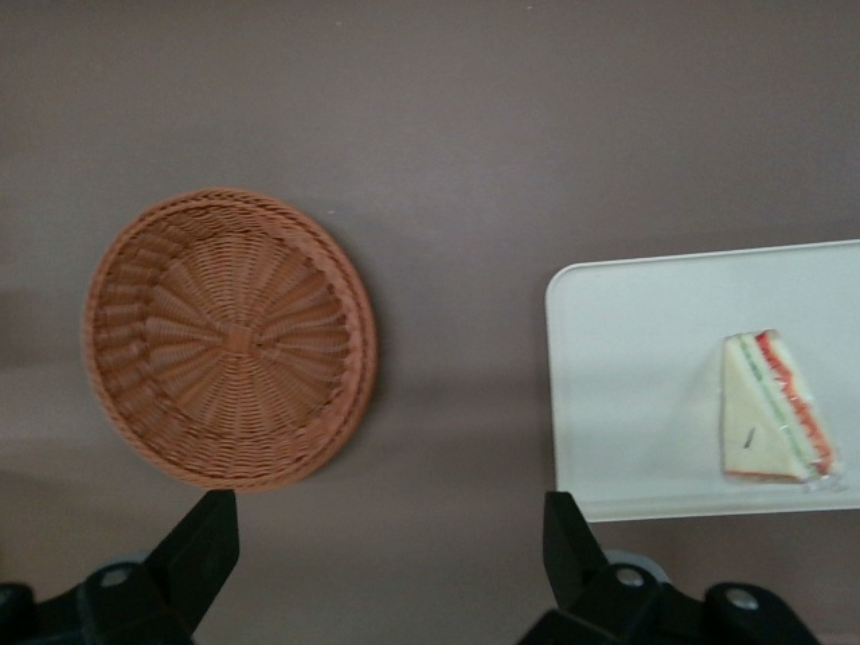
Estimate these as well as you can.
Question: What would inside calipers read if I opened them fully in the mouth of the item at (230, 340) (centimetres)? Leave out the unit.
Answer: 27

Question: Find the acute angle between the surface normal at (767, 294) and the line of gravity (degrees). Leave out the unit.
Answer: 0

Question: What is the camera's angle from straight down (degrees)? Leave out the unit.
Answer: 7

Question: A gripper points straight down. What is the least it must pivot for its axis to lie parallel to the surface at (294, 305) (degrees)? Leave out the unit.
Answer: 89

